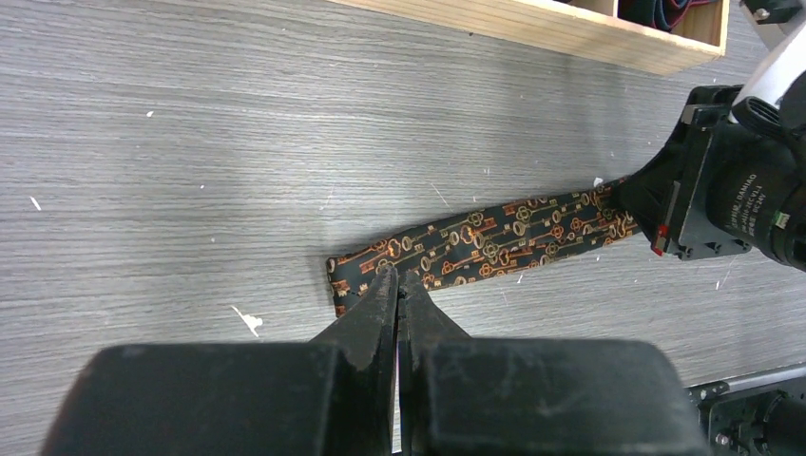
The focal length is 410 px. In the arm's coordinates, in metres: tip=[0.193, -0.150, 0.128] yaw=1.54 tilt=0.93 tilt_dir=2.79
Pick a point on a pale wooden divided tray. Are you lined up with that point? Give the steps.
Pale wooden divided tray: pixel (578, 28)
Where the gripper would land if it went straight down: (329, 259)
Gap right in the image ≈ 0.156 m
Gap up in the image ≈ 0.150 m
Image right, in the arm's axes = (cos(yaw), sin(yaw)) = (cos(1.54), sin(1.54)) = (0.031, 1.000)
Image up, in the arm's axes = (-sin(yaw), cos(yaw)) = (-1.000, 0.031)
Move = gap right × image right + gap up × image up = 0.156 × (0.031, 1.000) + 0.150 × (-1.000, 0.031) = (-0.145, 0.161) m
Target = tip + move = (0.193, -0.150) + (-0.145, 0.161) = (0.048, 0.011) m
Distance to move = √((-0.145)² + 0.161²) = 0.217 m
Lined up (within 0.02 m)? 0.217 ≥ 0.02, so no
